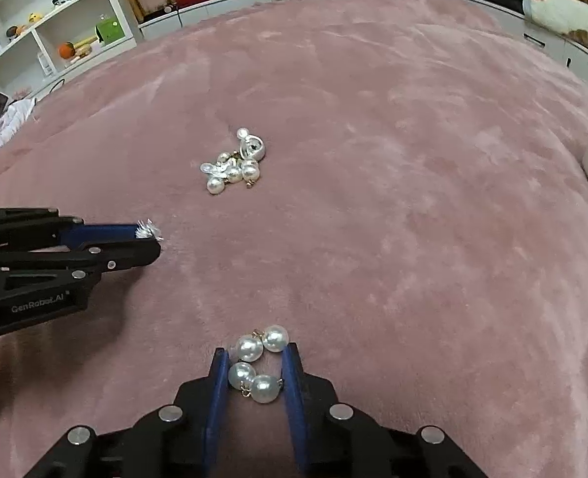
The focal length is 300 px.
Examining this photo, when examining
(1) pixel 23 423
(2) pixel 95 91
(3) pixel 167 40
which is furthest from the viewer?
(3) pixel 167 40

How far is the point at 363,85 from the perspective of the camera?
0.822 ft

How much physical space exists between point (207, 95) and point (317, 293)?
25.0 centimetres

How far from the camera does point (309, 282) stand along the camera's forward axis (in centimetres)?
13.7

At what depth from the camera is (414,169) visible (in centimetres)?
17.6

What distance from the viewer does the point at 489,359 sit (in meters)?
0.10

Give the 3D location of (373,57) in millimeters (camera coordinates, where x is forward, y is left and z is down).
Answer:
(291, -95, -207)

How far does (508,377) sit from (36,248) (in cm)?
26.5

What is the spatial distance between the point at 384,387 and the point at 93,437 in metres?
0.10

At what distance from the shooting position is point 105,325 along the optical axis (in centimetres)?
14.2

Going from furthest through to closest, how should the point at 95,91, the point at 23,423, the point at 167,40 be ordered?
the point at 167,40 → the point at 95,91 → the point at 23,423

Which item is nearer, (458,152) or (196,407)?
(196,407)

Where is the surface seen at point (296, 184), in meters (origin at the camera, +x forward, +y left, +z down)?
(0.182, -0.002, -0.033)

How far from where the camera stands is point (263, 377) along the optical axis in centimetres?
10.7

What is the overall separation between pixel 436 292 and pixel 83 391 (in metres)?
0.18

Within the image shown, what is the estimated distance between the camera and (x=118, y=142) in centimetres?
26.2

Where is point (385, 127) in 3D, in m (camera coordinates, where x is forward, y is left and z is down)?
(0.206, -0.069, -0.083)

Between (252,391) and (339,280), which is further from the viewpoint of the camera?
(339,280)

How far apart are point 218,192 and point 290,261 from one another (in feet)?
0.25

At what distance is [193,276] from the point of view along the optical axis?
153mm

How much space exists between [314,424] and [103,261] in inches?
5.19

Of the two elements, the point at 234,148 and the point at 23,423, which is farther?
the point at 234,148

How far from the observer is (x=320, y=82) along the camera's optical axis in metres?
0.26
